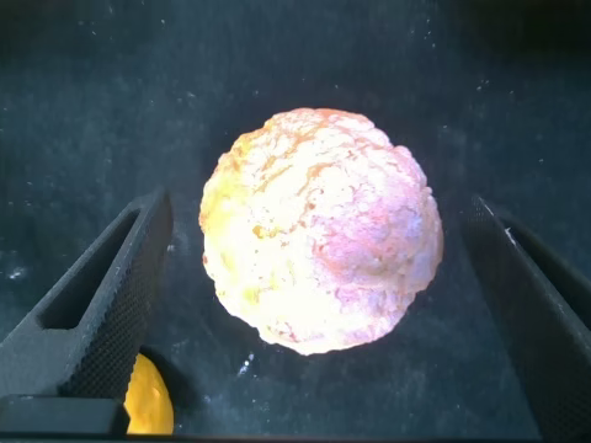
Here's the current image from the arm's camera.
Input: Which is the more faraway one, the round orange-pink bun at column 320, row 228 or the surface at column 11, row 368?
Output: round orange-pink bun at column 320, row 228
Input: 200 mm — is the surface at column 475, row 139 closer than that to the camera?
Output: yes
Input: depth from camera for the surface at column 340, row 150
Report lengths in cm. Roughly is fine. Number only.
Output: 10
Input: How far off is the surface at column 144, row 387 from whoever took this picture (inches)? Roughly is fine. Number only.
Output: 6
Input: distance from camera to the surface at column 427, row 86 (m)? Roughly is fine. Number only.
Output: 0.14
